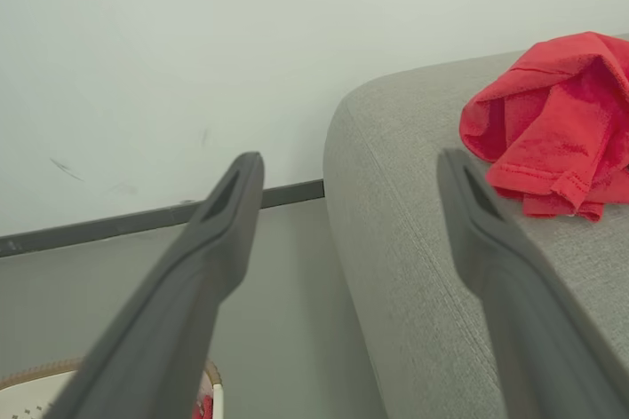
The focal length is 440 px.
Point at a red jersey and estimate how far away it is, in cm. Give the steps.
Pixel: (612, 123)
Edge pixels: (610, 37), (621, 203)
Size in pixels = √((621 − 610)² + (203 − 37)²) = 166 px
Actual size ≈ 11.4 cm
Distance from the camera = focal length × actual size / size in pixels = 440 × 11.4 / 166 = 30.2 cm
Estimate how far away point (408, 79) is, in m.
0.572
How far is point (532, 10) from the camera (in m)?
0.806
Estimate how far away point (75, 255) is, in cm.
89.1
